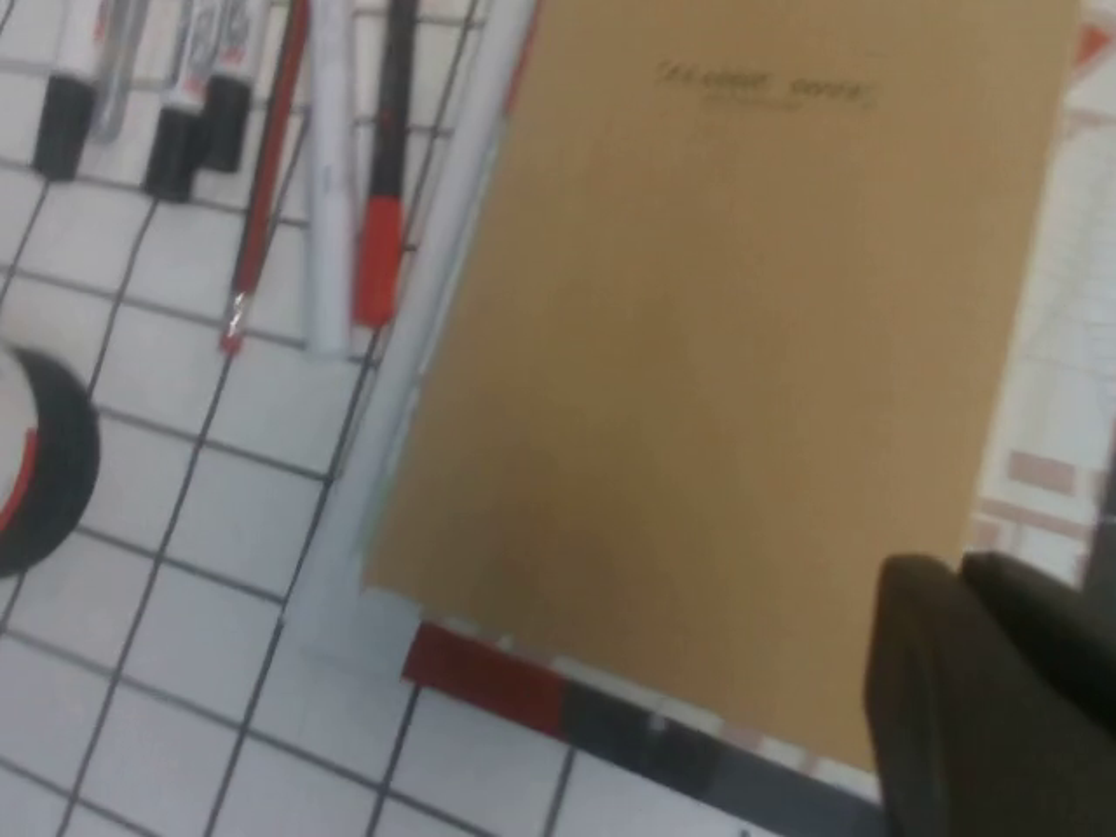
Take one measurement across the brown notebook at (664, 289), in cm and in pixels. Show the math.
True size ≈ 14.6 cm
Edge pixels: (479, 231), (996, 393)
Apparent size = √((996 - 479)² + (393 - 231)²) = 542 px
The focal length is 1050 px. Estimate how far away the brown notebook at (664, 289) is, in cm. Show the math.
Distance from the camera = focal length · true size / apparent size = 1050 · 14.6 / 542 = 28.3 cm
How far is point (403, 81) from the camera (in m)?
0.344
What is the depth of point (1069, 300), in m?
0.259
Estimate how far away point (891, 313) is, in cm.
25.9
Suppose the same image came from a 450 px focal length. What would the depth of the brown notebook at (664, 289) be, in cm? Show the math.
Distance from the camera = focal length · true size / apparent size = 450 · 14.6 / 542 = 12.1 cm
